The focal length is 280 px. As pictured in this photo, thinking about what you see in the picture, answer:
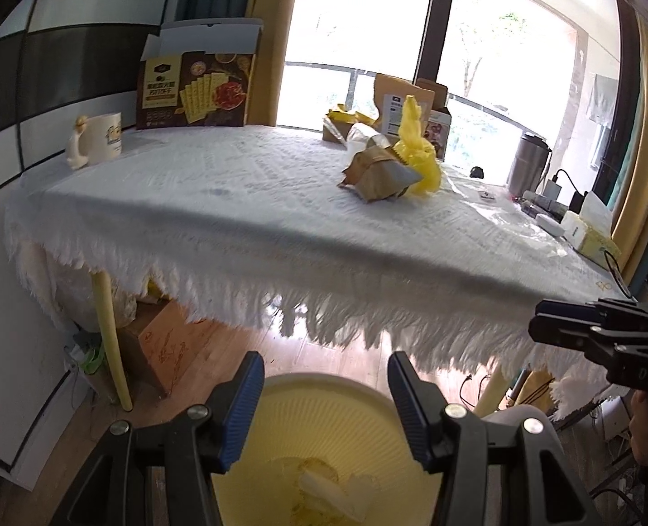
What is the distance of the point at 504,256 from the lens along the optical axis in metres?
0.250

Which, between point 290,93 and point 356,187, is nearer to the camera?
point 356,187

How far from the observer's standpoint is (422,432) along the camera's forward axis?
69mm

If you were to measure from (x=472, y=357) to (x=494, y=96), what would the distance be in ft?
8.100

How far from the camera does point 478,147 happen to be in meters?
1.963

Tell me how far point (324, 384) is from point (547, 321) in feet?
0.708

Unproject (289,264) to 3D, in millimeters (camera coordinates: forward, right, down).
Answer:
(229, -29, 1)

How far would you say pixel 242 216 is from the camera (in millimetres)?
227

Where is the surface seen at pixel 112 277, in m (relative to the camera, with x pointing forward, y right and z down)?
(0.275, -0.266, 0.012)

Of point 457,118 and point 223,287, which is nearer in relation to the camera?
point 223,287

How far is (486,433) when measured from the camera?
0.059 m

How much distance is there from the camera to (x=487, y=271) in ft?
0.711

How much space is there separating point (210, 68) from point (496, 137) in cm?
226.8

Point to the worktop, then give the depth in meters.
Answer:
(220, 212), 0.228 meters

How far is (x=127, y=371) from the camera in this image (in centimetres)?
70.1

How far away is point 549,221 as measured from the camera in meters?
0.375

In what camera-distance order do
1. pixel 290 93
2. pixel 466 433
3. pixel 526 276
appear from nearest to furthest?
pixel 466 433, pixel 526 276, pixel 290 93

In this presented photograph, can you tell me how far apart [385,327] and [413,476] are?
162mm

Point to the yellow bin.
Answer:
[328,465]
